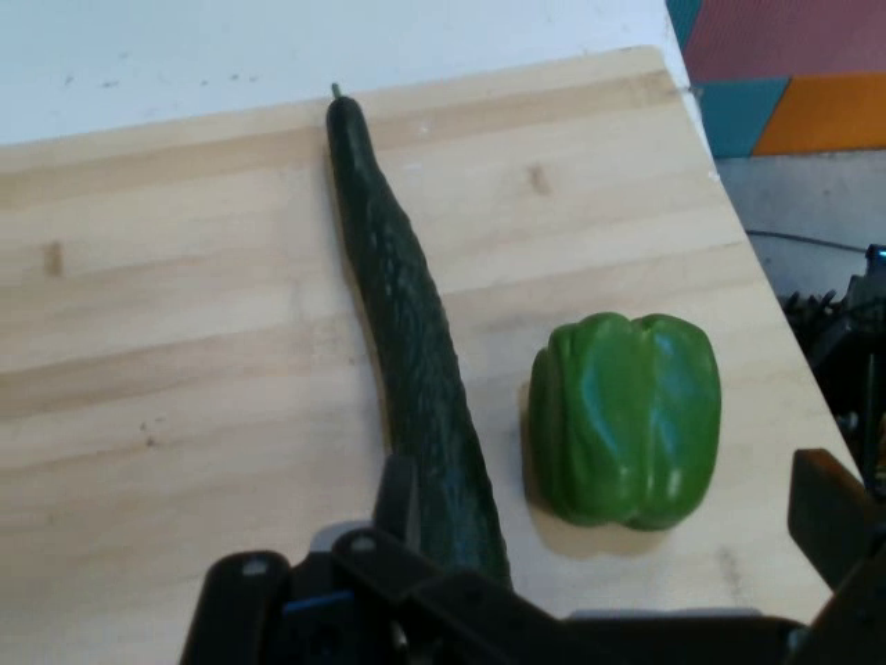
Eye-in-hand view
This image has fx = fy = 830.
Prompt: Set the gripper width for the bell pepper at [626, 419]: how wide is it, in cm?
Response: 7.6

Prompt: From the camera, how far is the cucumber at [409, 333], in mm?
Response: 364

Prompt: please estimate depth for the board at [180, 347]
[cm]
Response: 39.6

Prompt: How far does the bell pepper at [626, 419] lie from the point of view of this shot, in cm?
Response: 32.2

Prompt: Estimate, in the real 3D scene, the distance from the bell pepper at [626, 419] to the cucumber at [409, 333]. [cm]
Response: 10.1

